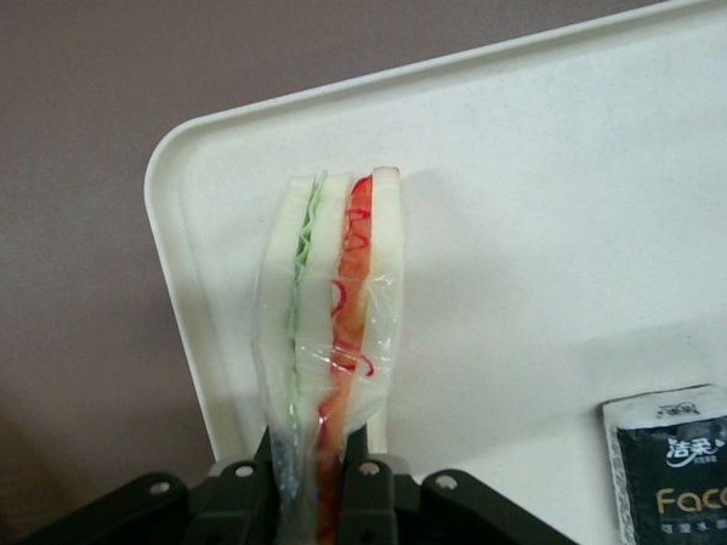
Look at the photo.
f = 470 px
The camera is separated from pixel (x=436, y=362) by 22.2 cm.
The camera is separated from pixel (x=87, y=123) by 23.2 cm.
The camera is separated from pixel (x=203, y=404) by 23.4 cm.
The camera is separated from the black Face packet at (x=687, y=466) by 18.6 cm.
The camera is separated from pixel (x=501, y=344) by 21.6 cm.
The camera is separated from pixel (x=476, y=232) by 21.0 cm.
